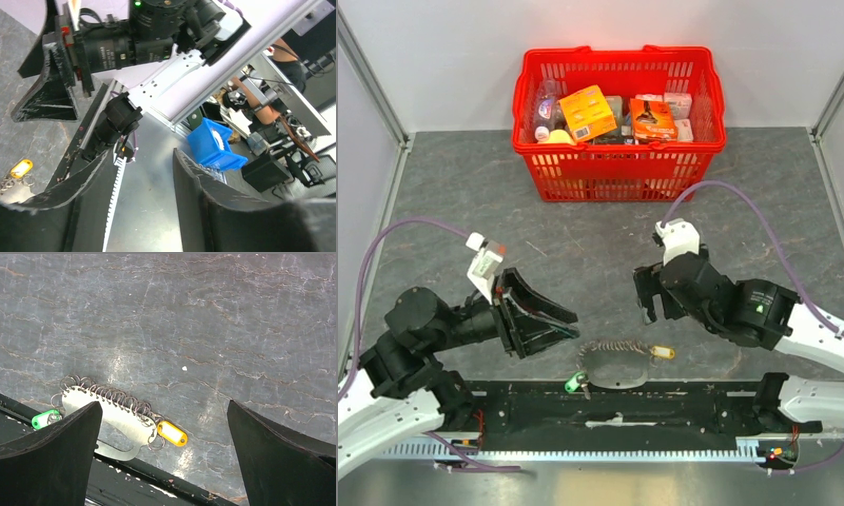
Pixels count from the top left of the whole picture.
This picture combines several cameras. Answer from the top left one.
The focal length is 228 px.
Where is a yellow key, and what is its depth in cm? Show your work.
Location: (21, 169)
Endpoints: (12, 177), (30, 160)
Size in the image = sqrt((30 - 12)**2 + (177 - 160)**2) = 25 px
True size ~ 4.6 cm
Distance from the camera = focal length * true size / size in the image = 228 * 4.6 / 25 = 42.0 cm
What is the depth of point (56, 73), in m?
0.225
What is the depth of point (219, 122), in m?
1.021
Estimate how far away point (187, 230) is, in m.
0.100
